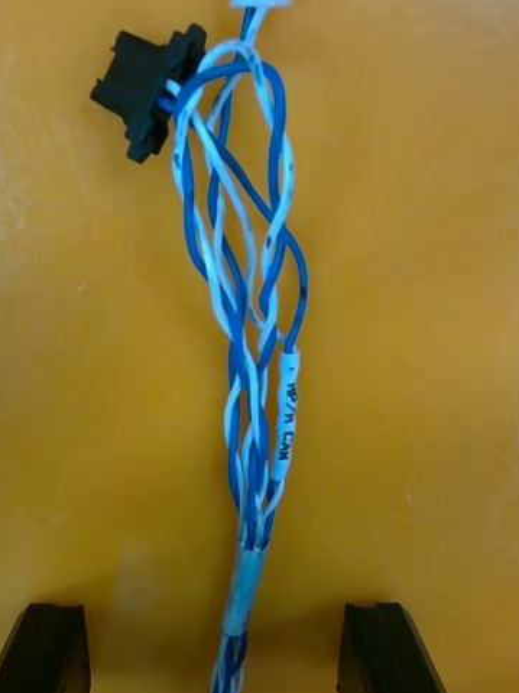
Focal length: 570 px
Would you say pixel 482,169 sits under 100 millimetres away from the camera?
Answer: yes
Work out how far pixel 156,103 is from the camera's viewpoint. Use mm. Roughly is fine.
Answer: approx. 65 millimetres
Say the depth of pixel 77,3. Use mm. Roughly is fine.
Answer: approx. 66 millimetres
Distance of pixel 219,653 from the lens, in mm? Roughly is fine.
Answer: approx. 102 millimetres
